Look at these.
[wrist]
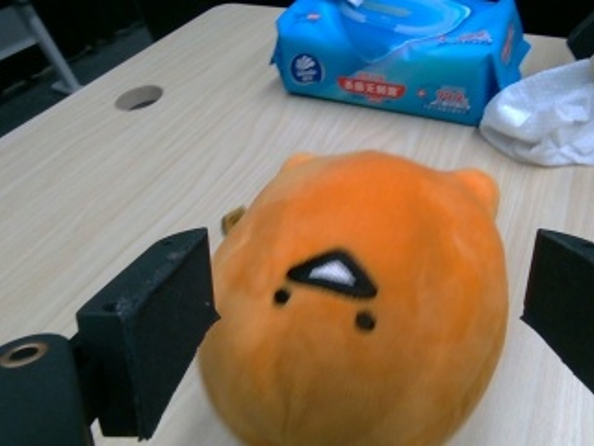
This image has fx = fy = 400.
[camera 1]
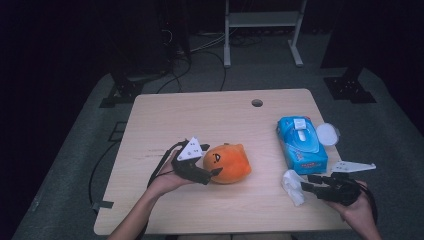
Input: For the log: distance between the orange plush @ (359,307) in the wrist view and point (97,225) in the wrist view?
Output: Around 25.7 cm.
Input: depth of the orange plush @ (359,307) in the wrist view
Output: Around 11.6 cm.
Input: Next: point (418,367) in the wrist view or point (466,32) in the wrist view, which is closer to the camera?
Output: Point (418,367) in the wrist view.
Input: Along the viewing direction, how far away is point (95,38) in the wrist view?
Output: Around 209.9 cm.
